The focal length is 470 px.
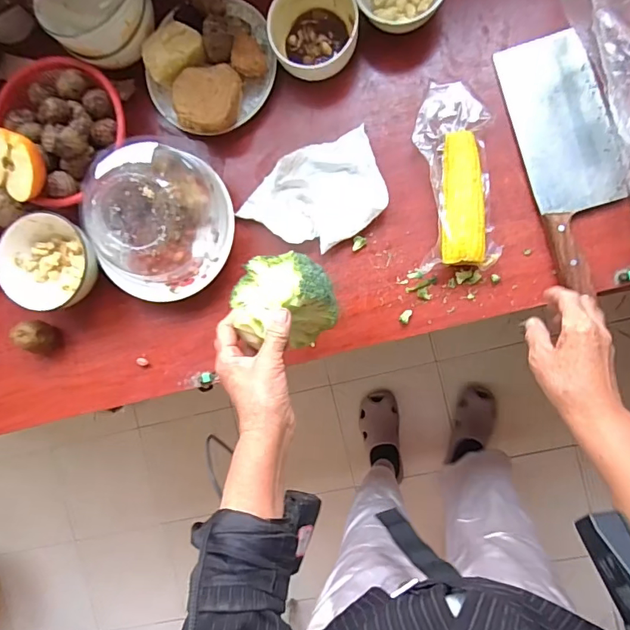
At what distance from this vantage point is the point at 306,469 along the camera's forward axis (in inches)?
50.46

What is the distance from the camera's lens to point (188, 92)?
584 millimetres

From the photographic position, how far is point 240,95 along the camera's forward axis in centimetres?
59.4

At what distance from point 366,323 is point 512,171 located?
0.247 metres

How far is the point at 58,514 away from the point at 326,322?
4.415 feet

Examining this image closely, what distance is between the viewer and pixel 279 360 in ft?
1.415

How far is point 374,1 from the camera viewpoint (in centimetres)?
58.7

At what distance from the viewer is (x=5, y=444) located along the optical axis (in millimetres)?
1346

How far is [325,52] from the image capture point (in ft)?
1.975

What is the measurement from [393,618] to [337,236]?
0.410 m

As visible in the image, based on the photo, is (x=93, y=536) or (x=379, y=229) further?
(x=93, y=536)

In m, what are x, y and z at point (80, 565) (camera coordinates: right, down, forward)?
(-0.720, 0.769, 1.402)

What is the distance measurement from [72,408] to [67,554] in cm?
104.1

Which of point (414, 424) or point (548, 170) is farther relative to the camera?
point (414, 424)

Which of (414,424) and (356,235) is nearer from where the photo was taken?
(356,235)

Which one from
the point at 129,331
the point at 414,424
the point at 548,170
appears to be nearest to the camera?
the point at 548,170

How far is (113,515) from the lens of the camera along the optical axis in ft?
4.490

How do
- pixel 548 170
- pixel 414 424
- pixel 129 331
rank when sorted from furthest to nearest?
pixel 414 424 → pixel 129 331 → pixel 548 170

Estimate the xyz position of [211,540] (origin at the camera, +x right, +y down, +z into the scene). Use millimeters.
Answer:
(-80, 176, 357)

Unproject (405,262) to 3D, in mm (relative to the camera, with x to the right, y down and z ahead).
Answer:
(112, -64, 593)

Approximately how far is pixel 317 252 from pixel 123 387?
12.58 inches

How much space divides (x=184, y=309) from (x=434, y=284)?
32.0 centimetres

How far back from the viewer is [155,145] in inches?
21.88
